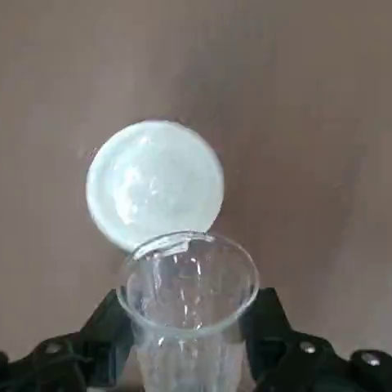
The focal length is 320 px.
Query: Work out how far the bowl at (156, 183) is from the camera's viewpoint. Measure in centimetres.
Result: About 31.0 cm
Query: Work out how far the spot at (287, 184) is from the camera's viewpoint. Measure in centimetres.
Result: About 34.1 cm
Query: Work out how far the spot at (99, 170) is from the camera's viewpoint. Measure in centimetres.
Result: About 27.9 cm
Query: Work out how far the spot at (168, 83) is from the camera's viewpoint. Measure in centimetres.
Result: About 31.2 cm
Query: Work out how far the spot at (203, 33) is from the camera's viewpoint. Measure in centimetres.
Result: About 30.8 cm
Query: Work out how far the spot at (282, 23) is from the camera's viewpoint. Measure in centimetres.
Result: About 31.4 cm
Query: What's the length of the vector from the bowl at (156, 183) to the spot at (96, 15) (centimetres)?
Result: About 16.3 cm
